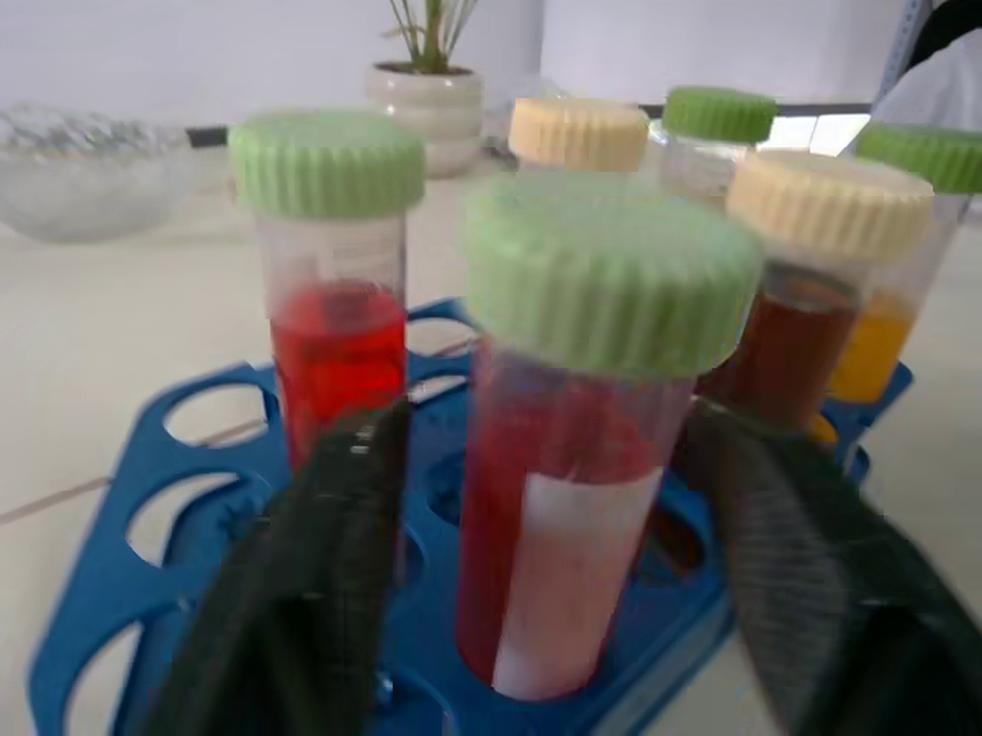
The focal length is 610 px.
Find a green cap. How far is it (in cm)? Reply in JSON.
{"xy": [315, 164], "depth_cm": 9.7}
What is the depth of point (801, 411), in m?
0.132
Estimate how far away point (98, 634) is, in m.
0.097
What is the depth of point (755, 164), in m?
0.115
